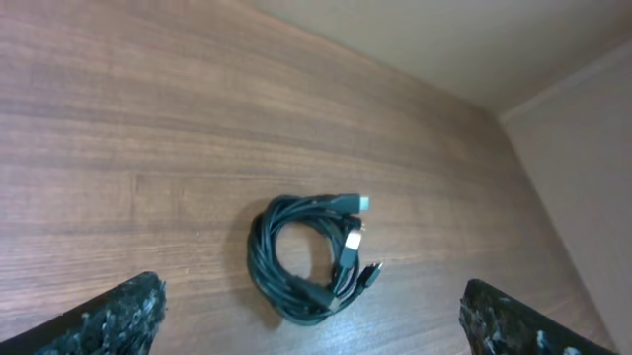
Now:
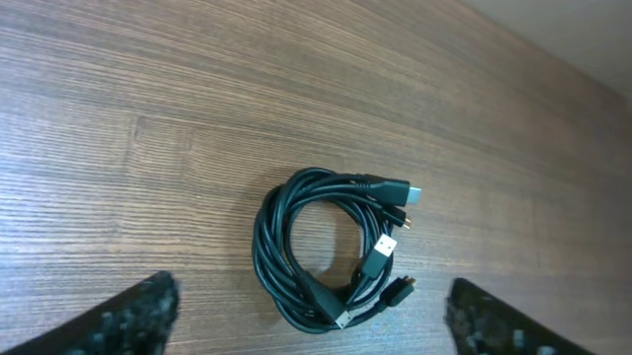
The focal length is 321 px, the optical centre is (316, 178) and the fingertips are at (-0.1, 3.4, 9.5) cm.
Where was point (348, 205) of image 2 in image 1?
[314, 222]
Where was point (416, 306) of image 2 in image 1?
[382, 296]
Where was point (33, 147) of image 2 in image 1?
[52, 211]
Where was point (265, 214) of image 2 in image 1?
[255, 236]
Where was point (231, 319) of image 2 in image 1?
[241, 330]
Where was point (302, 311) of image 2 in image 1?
[299, 308]
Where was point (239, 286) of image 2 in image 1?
[243, 302]
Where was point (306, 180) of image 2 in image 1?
[281, 206]
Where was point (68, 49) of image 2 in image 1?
[69, 127]
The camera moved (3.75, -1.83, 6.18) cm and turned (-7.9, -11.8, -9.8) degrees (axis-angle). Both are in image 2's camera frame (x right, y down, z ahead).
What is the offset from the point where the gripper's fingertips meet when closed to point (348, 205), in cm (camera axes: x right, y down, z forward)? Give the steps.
Same point in image 1: (314, 222)
Lens distortion: small
With the camera's turn undone = (314, 222) rotated by (7.9, 11.8, 9.8) degrees = (377, 183)
Disparity in x = 377 - 348 = 29 px
Pixels from centre = 377 - 316 = 61 px
Depth = (focal length · move right - pixels from centre · move ahead) / disparity = (321 · 3.75 - 61 · 6.18) / 29 = (1203.75 - 376.98) / 29 = 826.77 / 29 = 28.5 cm
Right of the camera = (x - centre x) · depth / focal length = (348 - 316) · 28.5 / 321 = 2.8 cm
Down from the camera = (y - centre y) · depth / focal length = (205 - 178) · 28.5 / 321 = 2.4 cm
From the fingertips = (right, down, depth) - fingertips = (2.8, 2.4, 28.5) - (-0.1, 3.4, 9.5) = (2.9, -1.0, 19.0) cm
Between the fingers? no
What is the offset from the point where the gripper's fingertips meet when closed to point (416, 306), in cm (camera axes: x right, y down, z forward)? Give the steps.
Same point in image 1: (382, 296)
Lens distortion: small
With the camera's turn undone = (382, 296) rotated by (7.9, 11.8, 9.8) degrees = (432, 268)
Disparity in y = 268 - 306 = -38 px
Pixels from centre = 268 - 178 = 90 px
Depth = (focal length · move down - pixels from centre · move ahead) / disparity = (321 · (-1.83) - 90 · 6.18) / (-38) = (-587.43 - 556.2) / (-38) = -1143.63 / (-38) = 30.1 cm
Right of the camera = (x - centre x) · depth / focal length = (416 - 316) · 30.1 / 321 = 9.4 cm
Down from the camera = (y - centre y) · depth / focal length = (306 - 178) · 30.1 / 321 = 12.0 cm
From the fingertips = (right, down, depth) - fingertips = (9.4, 12.0, 30.1) - (-0.1, 3.4, 9.5) = (9.5, 8.6, 20.6) cm
Between the fingers? no
